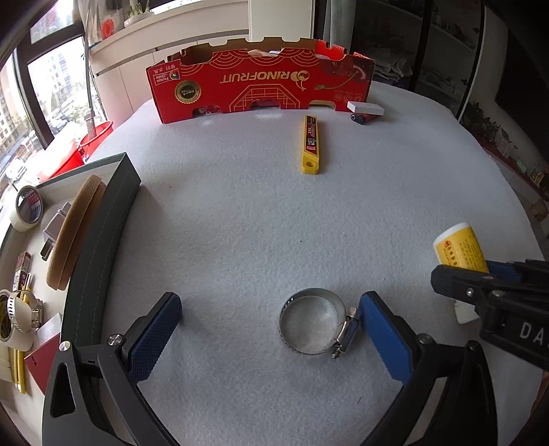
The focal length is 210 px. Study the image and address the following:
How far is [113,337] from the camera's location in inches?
2.43

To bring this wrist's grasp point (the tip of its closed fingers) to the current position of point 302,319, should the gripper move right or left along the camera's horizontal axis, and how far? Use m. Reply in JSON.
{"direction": "right", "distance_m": 0.018}

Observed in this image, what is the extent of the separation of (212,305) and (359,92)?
298mm

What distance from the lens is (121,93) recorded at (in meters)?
0.891

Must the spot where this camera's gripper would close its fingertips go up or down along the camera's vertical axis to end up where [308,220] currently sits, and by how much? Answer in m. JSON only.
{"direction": "up", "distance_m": 0.044}

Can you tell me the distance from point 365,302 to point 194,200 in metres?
0.136

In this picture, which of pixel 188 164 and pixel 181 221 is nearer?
pixel 181 221

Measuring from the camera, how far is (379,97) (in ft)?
0.993

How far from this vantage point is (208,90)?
0.206m

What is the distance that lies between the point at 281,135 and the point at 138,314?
0.204 metres

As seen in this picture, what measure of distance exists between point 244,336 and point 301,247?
0.207ft

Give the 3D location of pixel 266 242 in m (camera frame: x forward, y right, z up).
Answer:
(0.132, -0.002, -0.005)

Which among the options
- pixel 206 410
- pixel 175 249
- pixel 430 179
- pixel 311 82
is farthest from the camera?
pixel 311 82

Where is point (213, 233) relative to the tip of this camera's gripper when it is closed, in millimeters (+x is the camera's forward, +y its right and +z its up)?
(6, -37, 35)

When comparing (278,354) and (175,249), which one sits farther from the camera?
(175,249)

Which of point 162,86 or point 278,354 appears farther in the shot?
point 162,86

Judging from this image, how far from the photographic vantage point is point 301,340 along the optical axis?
10.0 cm

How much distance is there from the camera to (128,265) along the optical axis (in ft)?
0.400

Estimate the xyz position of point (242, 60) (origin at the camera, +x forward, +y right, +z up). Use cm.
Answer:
(17.9, -3.1, 19.7)

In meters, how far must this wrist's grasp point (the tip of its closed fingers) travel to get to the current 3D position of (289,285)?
0.019

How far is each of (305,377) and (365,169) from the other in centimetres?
17.3

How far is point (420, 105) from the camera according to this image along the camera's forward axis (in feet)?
1.042

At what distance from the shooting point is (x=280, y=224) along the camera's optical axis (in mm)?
140

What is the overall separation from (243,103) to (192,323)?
0.250 m

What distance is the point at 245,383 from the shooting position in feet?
0.286

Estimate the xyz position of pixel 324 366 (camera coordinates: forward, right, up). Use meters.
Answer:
(0.091, 0.029, -0.069)

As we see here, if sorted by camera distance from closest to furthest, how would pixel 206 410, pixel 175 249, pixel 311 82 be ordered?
pixel 206 410 → pixel 175 249 → pixel 311 82
